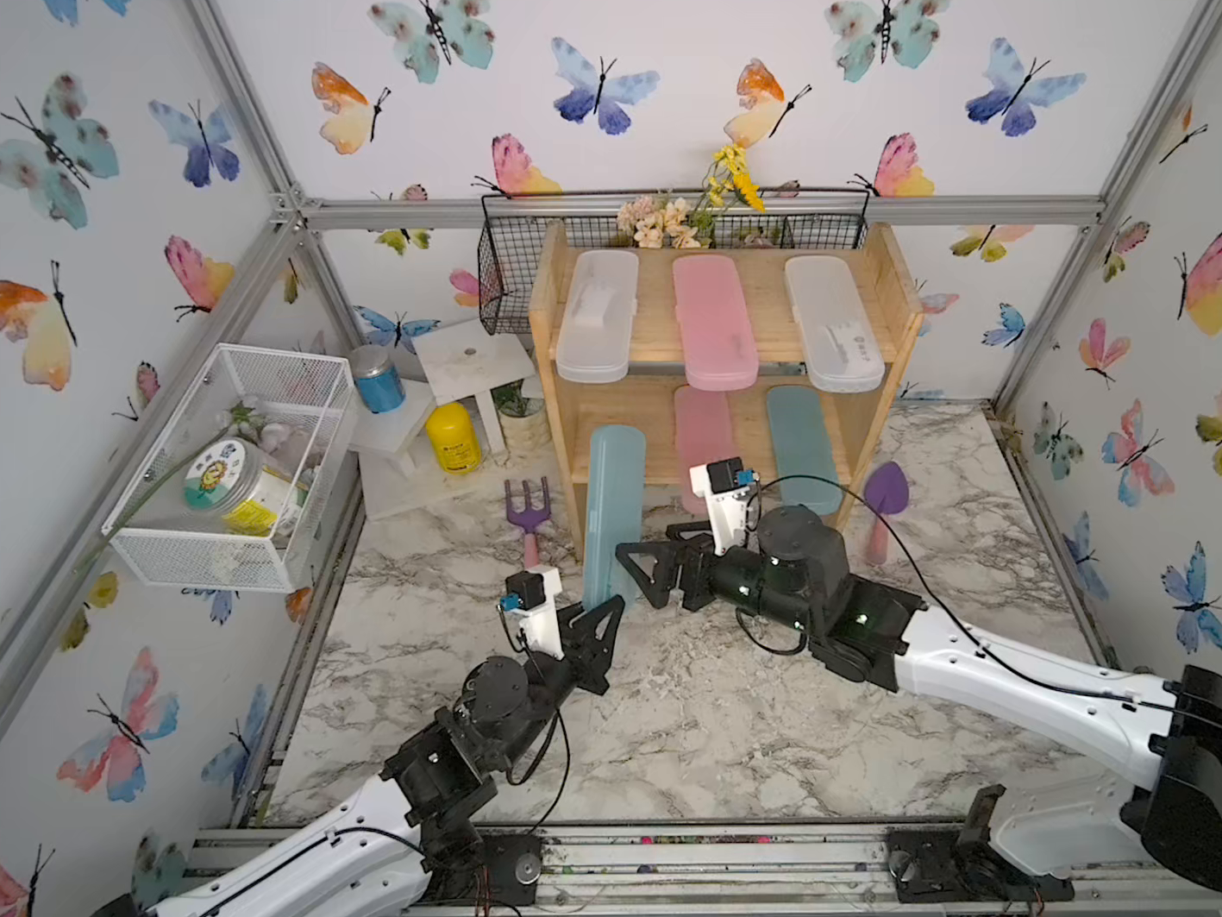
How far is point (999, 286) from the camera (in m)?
1.07
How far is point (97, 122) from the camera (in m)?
0.67
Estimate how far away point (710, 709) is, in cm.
87.7
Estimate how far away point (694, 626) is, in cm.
95.6
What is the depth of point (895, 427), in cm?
120.7
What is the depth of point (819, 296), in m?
0.74
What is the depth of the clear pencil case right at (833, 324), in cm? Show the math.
Endpoints: (798, 332), (868, 315)
Physical size ≈ 7.8 cm
Size in the image = √((868 − 798)² + (332 − 315)²) = 72 px
Focal length ≈ 650 px
Distance from the camera = focal length × physical size / size in the image = 650 × 7.8 / 72 = 70.4 cm
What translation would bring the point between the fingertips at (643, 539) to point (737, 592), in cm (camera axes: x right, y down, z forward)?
9.3, 4.1, -8.8
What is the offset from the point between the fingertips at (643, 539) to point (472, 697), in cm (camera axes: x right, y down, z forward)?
-14.3, 11.8, -15.4
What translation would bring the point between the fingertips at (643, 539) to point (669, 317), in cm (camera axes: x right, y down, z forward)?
2.8, -24.3, 0.0
